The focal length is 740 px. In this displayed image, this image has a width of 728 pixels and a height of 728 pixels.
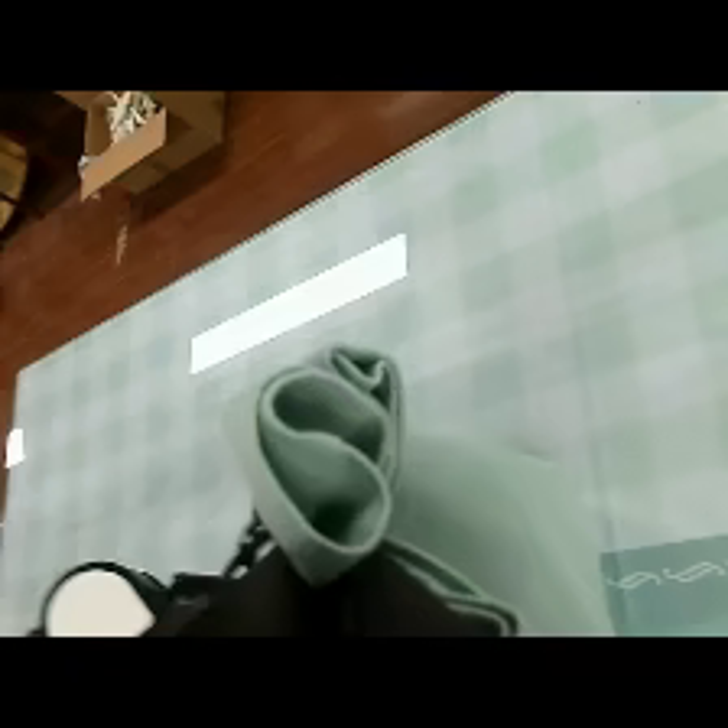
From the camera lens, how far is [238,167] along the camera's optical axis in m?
1.82

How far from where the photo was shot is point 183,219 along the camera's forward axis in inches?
75.61

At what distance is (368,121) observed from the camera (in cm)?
156.9

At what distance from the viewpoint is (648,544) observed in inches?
17.31

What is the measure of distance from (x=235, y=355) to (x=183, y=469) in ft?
0.41

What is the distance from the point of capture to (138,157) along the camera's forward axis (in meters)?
1.96

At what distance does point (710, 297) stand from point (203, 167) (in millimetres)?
1662

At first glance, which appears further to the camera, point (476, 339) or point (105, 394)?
point (105, 394)

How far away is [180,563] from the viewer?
27.79 inches

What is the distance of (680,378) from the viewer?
45.2 centimetres

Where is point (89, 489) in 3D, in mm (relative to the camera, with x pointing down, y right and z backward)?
(94, -255, -840)

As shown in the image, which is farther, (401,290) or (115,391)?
(115,391)

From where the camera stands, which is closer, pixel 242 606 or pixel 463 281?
pixel 242 606

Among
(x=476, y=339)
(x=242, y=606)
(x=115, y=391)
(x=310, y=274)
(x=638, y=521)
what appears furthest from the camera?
(x=115, y=391)

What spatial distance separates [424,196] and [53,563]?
1.881 ft

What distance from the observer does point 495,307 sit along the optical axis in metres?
0.55

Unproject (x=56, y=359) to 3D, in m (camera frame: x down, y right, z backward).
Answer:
(-0.060, -0.334, -0.962)

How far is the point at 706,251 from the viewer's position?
1.512 feet

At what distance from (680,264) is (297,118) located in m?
1.41

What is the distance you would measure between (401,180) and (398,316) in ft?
0.42

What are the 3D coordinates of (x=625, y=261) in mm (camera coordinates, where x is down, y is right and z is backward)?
(-95, 205, -494)

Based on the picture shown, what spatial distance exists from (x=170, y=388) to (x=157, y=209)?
1.36 meters

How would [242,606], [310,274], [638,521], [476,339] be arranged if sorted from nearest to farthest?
[242,606]
[638,521]
[476,339]
[310,274]
